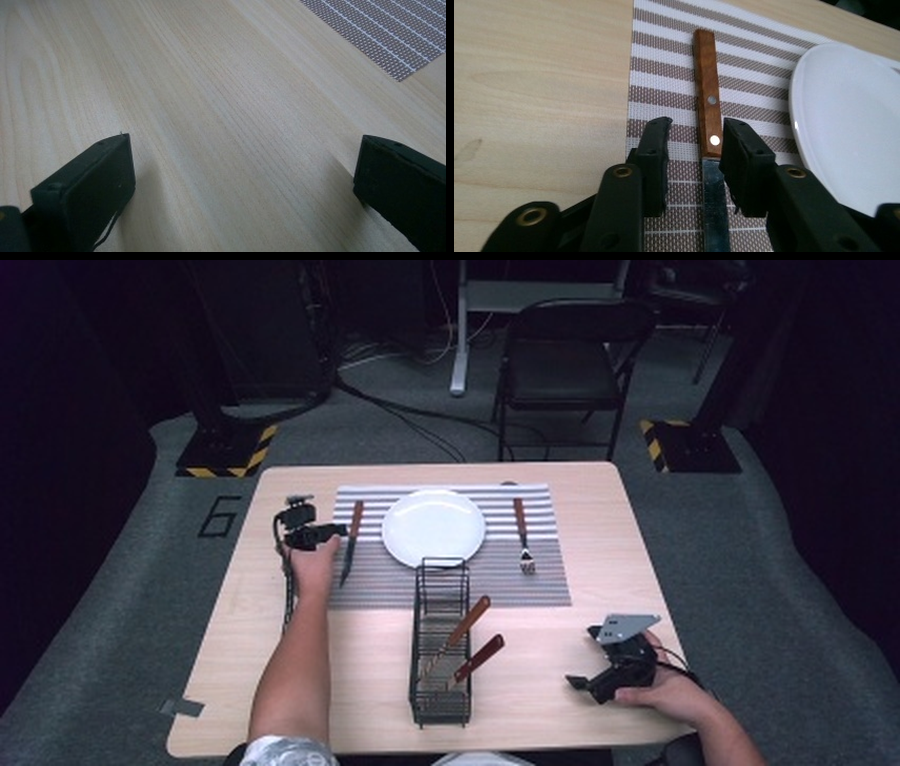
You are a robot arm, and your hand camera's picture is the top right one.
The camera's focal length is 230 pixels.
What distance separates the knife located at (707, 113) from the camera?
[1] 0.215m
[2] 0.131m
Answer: 2
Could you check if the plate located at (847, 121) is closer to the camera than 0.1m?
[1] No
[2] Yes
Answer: 1
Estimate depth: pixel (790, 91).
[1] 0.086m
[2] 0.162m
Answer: 2
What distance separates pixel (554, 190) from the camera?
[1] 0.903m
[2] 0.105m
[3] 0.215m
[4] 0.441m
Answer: 2
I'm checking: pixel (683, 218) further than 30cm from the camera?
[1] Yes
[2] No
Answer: 2
